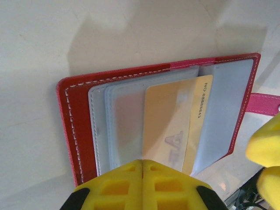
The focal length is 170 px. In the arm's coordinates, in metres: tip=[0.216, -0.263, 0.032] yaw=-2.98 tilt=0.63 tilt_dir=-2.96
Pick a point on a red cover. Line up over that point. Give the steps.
Red cover: at (76, 127)
Spot straight below the gripper: (136, 161)
Offset right in the image ≈ -0.027 m
Offset up in the image ≈ 0.032 m
Image right, in the arm's axes = (cos(yaw), sin(yaw)) = (cos(-2.98), sin(-2.98)) = (-0.987, -0.161)
Image up, in the arm's axes = (-sin(yaw), cos(yaw)) = (0.161, -0.987)
Move = offset right × image right + offset up × image up = -0.027 × (-0.987, -0.161) + 0.032 × (0.161, -0.987) = (0.032, -0.027) m
Goal = tip + move = (0.216, -0.263) + (0.032, -0.027) = (0.248, -0.290) m
Length of the move = √(0.032² + (-0.027)²) = 0.042 m
Lined up before the move (within 0.02 m)? 0.042 ≥ 0.02, so no
